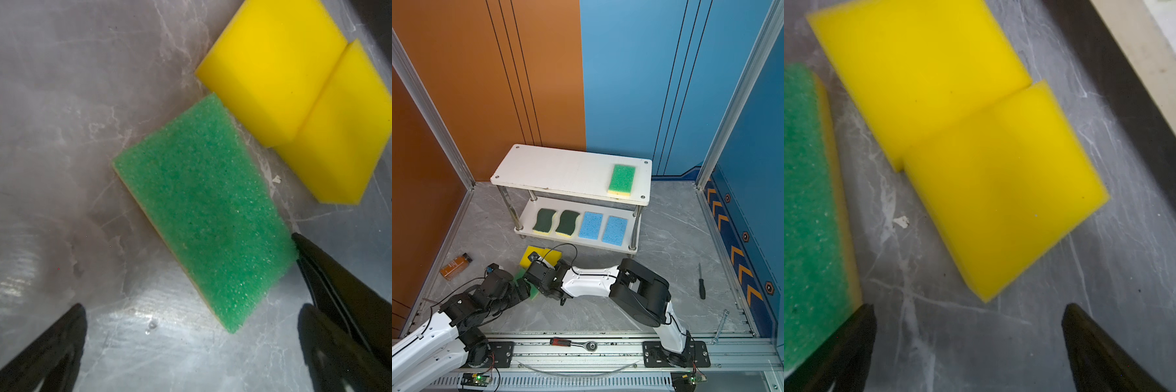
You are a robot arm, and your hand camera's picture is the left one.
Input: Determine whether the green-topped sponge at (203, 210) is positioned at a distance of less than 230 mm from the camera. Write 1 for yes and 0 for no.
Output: 1
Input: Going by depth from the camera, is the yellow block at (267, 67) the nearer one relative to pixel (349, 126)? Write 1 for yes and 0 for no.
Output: 1
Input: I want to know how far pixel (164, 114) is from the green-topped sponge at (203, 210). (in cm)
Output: 6.0 cm.
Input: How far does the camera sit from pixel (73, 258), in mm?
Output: 117 mm.
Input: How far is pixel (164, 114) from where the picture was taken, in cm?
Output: 13.2 cm.
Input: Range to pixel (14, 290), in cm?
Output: 10.7 cm.
